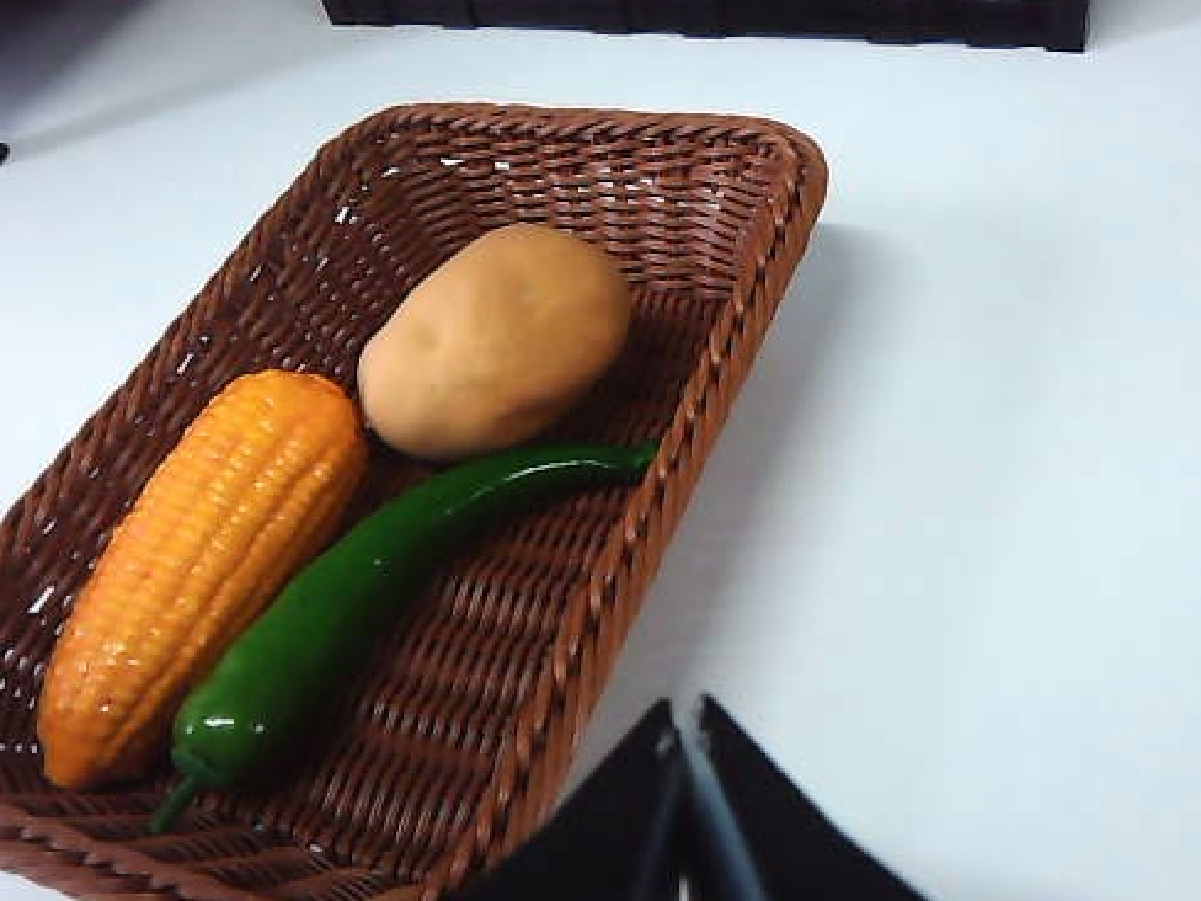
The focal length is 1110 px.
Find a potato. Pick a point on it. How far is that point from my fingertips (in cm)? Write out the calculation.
Where the fingertips would meet: at (695, 780), depth ≈ 12.3 cm
Potato: at (498, 336), depth ≈ 32.6 cm
Forward = object depth - fingertip depth = 32.6 - 12.3 = 20.3 cm
Right of the fingertips ≈ -5.6 cm
Down from the fingertips ≈ -8.2 cm
Straight-line distance = sqrt(forward^2 + right^2 + down^2) = sqrt(20.3^2 + (-5.6)^2 + (-8.2)^2) = 22.6 cm
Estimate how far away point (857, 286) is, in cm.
42.2
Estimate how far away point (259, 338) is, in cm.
38.8
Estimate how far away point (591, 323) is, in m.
0.340
